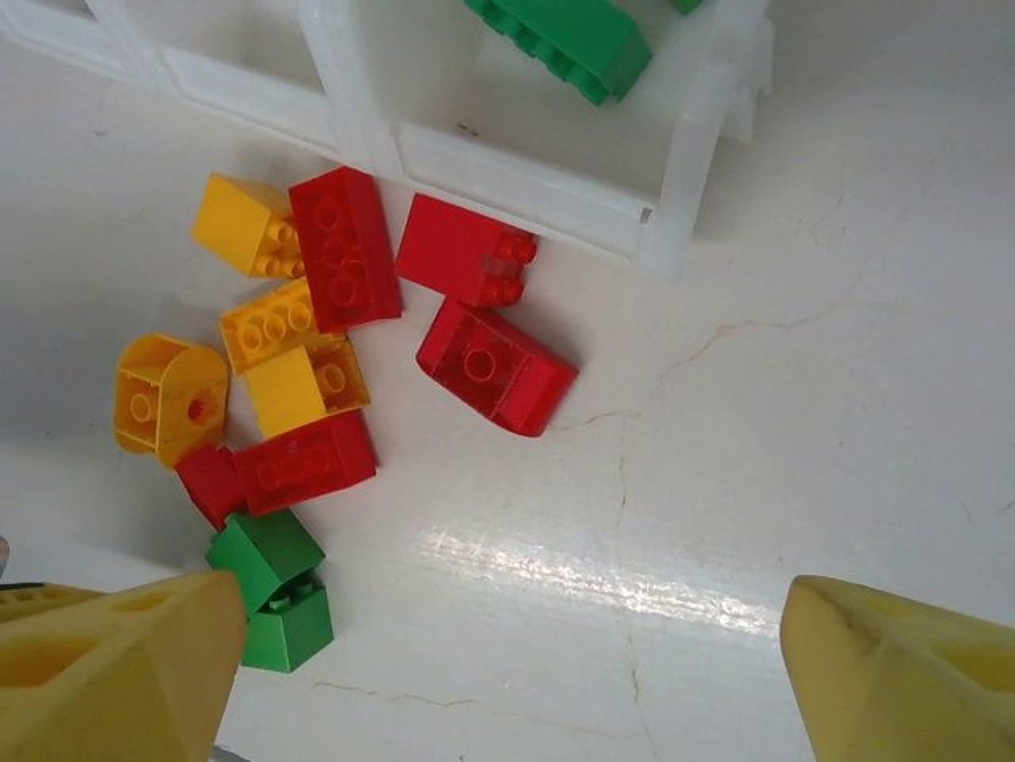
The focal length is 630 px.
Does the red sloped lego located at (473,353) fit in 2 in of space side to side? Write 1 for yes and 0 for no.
1
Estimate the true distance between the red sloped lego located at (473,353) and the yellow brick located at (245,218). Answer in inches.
A string stretched from the red sloped lego located at (473,353) to the yellow brick located at (245,218) would measure 5 in.
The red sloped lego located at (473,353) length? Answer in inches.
Taking its longest dimension, the red sloped lego located at (473,353) measures about 2 in.
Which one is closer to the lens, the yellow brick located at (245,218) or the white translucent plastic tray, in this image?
Of the white translucent plastic tray and the yellow brick located at (245,218), the one nearer the lens is the white translucent plastic tray.
